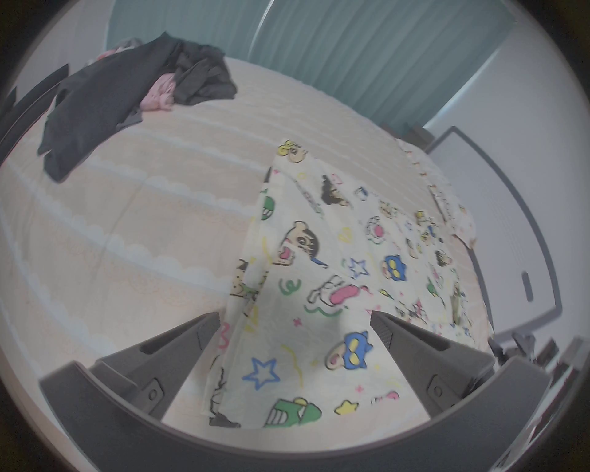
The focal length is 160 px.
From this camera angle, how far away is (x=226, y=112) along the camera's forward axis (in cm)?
24.2

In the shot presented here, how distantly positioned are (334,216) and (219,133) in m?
0.213

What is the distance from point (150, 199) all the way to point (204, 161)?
0.261 ft

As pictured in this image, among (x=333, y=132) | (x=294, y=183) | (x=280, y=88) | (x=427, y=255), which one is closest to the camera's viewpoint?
(x=294, y=183)

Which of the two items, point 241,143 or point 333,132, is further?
point 333,132

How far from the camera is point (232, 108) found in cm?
25.8

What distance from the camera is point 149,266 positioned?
99 millimetres

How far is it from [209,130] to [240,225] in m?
0.180

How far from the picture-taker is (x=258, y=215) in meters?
0.160

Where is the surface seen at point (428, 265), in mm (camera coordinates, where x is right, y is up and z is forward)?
(288, -63, 274)

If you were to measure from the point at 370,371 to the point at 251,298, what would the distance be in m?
0.145

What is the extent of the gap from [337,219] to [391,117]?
168.4 cm

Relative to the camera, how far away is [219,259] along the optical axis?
0.127 meters

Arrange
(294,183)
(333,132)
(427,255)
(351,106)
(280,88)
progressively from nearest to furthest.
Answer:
(294,183)
(427,255)
(333,132)
(280,88)
(351,106)

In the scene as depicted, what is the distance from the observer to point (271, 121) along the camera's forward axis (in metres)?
0.282

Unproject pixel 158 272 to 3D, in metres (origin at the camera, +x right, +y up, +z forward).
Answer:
(-0.106, -0.029, 0.100)

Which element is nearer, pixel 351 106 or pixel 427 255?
pixel 427 255

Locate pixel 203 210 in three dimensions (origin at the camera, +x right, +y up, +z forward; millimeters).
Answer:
(-88, 25, 141)

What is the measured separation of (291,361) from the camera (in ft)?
0.333

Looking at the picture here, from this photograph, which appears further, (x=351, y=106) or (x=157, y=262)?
(x=351, y=106)

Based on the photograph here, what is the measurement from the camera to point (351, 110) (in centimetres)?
79.9

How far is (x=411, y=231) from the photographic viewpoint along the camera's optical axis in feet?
0.964

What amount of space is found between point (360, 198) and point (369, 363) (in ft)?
0.775
